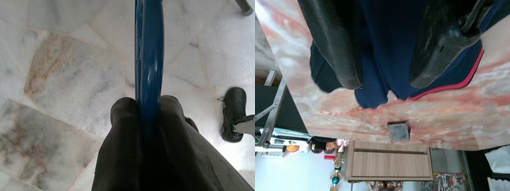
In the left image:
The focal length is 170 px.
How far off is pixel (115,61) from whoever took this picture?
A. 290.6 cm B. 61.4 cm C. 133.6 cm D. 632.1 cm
B

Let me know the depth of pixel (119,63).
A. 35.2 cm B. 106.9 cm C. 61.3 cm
C

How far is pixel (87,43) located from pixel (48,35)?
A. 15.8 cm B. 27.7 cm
A

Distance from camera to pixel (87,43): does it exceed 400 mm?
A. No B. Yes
B

